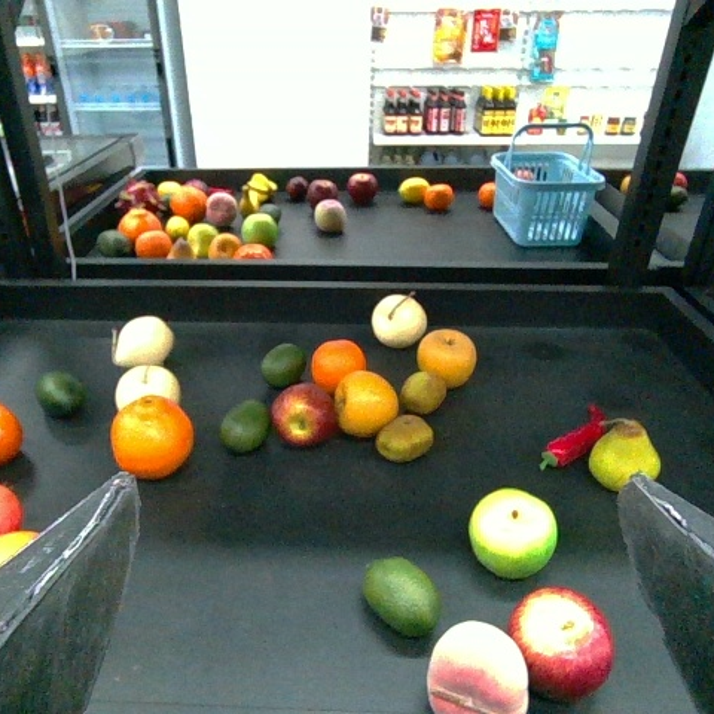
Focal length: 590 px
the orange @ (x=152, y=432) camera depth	665 millimeters.
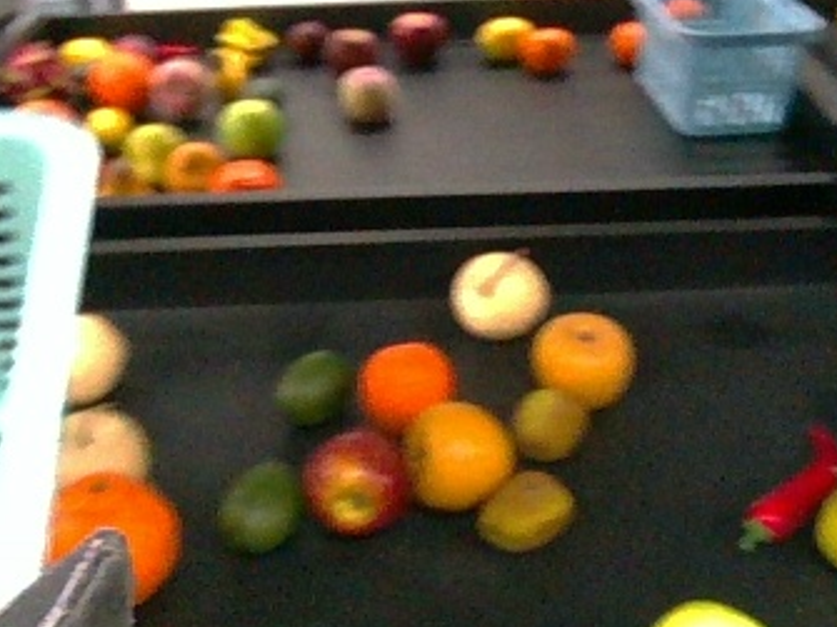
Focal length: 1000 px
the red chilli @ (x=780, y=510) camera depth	755 millimeters.
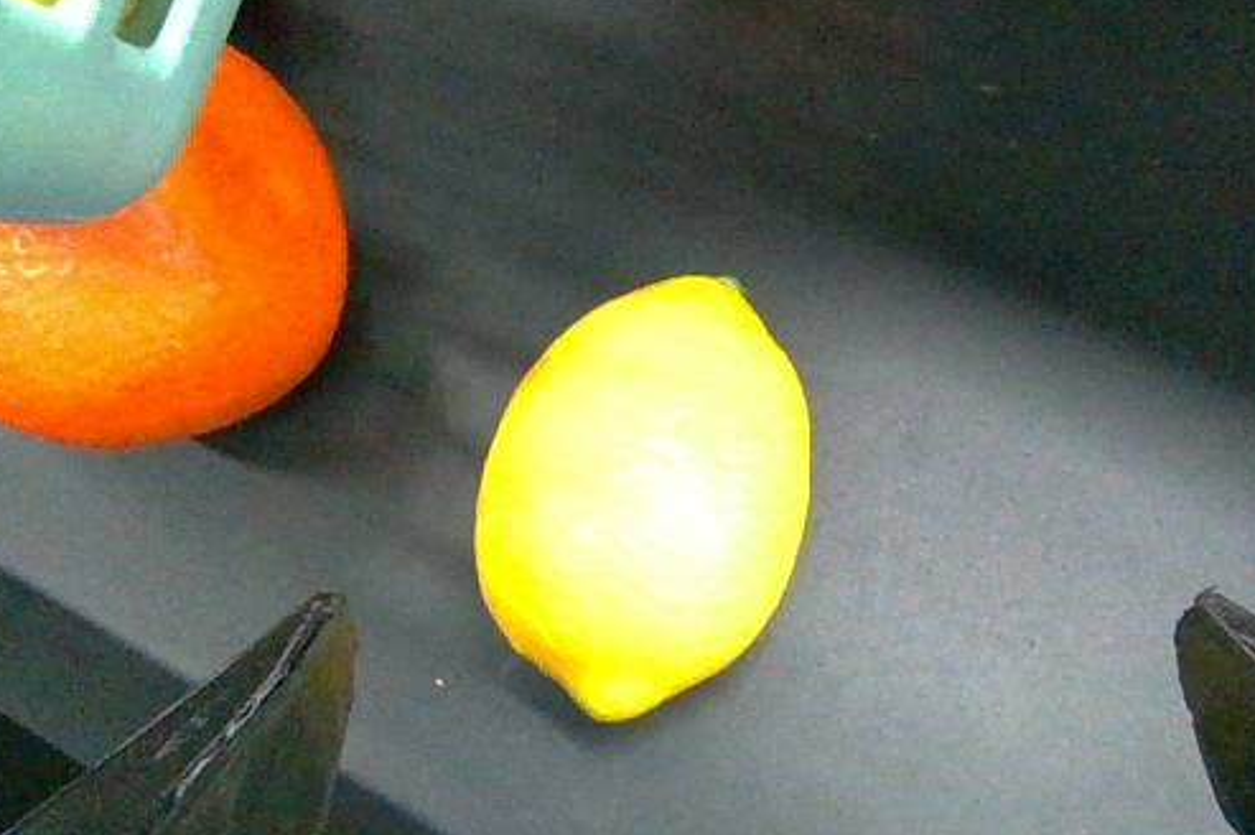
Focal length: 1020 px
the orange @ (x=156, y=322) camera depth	185 millimeters.
